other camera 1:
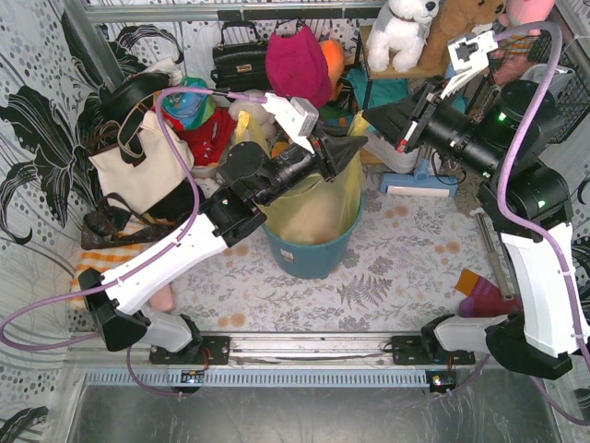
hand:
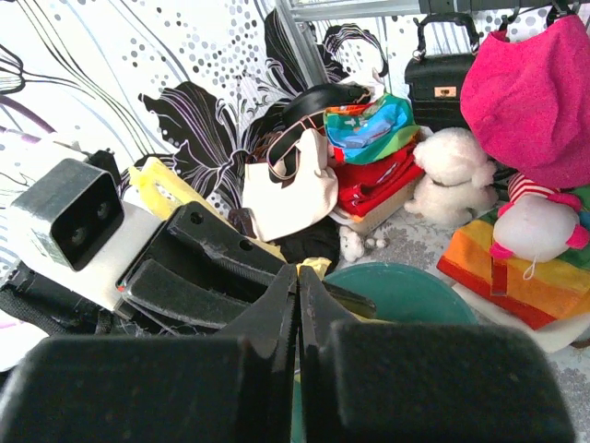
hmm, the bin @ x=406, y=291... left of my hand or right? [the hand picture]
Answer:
right
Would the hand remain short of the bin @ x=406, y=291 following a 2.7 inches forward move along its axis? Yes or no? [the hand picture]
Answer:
yes
